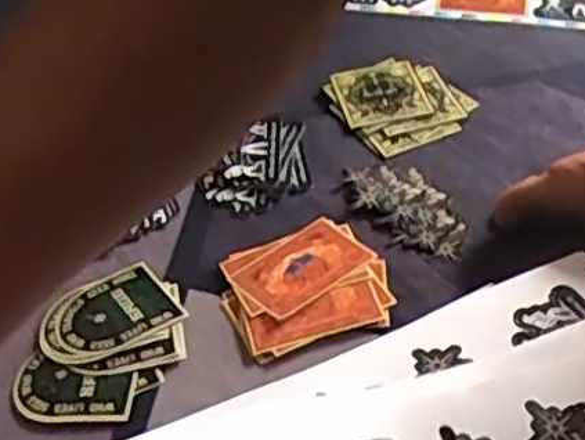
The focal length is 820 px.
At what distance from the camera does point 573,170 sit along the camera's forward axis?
0.482 metres

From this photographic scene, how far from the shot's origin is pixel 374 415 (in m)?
0.384

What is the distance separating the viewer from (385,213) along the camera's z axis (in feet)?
1.775

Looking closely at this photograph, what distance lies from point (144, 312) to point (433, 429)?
0.642ft

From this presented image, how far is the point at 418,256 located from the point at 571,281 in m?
0.097

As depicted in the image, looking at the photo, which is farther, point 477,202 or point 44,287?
point 477,202

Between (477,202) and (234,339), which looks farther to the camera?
(477,202)

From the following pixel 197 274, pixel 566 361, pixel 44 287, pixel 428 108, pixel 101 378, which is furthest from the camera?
pixel 428 108

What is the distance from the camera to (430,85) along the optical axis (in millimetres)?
633

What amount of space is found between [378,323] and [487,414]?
0.352ft

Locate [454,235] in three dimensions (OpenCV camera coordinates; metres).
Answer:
(0.105, 0.010, 0.525)

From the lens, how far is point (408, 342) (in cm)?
44.5

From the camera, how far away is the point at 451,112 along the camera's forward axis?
611 millimetres

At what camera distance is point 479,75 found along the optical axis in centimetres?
64.6

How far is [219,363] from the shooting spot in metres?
0.475

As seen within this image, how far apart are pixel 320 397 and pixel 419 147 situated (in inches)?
9.68

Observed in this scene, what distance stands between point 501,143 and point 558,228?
4.49 inches

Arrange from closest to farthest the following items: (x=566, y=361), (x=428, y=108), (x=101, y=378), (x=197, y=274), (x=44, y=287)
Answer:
1. (x=44, y=287)
2. (x=566, y=361)
3. (x=101, y=378)
4. (x=197, y=274)
5. (x=428, y=108)

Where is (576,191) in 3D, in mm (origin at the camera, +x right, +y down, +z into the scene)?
(172, -17, 483)

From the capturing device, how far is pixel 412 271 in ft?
1.659

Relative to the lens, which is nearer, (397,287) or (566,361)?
(566,361)

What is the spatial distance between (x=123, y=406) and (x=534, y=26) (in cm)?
46.3

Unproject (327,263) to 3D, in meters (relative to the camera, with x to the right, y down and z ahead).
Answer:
(0.022, 0.027, 0.511)
